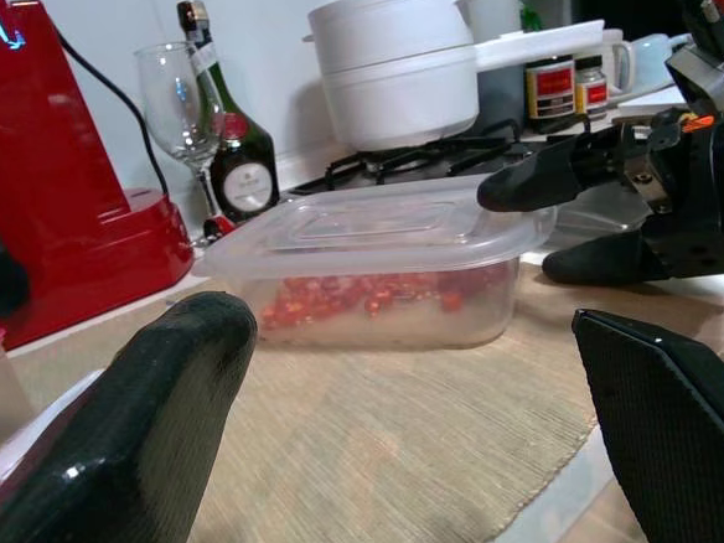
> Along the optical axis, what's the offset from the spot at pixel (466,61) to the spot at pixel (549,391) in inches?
-14.2 inches
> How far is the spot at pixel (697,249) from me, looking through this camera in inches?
7.7 inches
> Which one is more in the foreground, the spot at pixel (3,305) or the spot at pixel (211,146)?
the spot at pixel (3,305)
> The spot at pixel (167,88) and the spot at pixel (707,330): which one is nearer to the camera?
the spot at pixel (707,330)
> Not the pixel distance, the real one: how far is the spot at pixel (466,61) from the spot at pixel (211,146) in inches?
11.7 inches
